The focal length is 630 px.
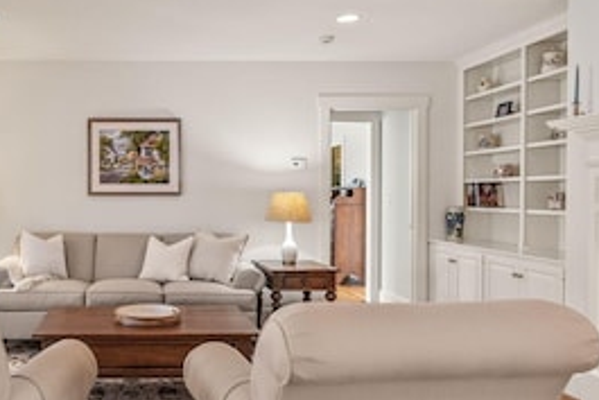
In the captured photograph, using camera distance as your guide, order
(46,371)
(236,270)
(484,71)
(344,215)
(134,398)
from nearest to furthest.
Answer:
1. (46,371)
2. (134,398)
3. (236,270)
4. (484,71)
5. (344,215)

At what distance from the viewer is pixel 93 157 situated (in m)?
5.53

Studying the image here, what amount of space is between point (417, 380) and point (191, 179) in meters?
4.36

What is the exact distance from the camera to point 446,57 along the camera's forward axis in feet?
20.3

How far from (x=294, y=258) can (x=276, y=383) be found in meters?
3.77

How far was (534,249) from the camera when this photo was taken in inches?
208

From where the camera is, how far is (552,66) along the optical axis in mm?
5109

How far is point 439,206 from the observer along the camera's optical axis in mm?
6317

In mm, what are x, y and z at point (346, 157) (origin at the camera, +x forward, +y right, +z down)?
(9435, 590, -619)

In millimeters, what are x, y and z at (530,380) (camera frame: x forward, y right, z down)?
(1764, 553, 456)

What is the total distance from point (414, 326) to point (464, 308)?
18 centimetres

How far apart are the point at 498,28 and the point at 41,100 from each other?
150 inches

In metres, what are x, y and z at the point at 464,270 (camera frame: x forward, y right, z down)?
(5.57, 1.27, 0.57)

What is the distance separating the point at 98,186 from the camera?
5535mm

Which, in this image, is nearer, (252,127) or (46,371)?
(46,371)

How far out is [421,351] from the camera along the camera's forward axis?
1.58 metres

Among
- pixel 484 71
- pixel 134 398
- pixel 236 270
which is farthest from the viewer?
pixel 484 71

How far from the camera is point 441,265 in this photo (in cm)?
596

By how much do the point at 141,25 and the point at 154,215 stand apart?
1.88 metres

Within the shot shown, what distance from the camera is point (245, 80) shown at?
589cm

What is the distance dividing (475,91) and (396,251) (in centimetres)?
170

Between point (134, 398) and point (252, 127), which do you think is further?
point (252, 127)

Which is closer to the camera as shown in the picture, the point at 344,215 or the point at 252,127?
the point at 252,127
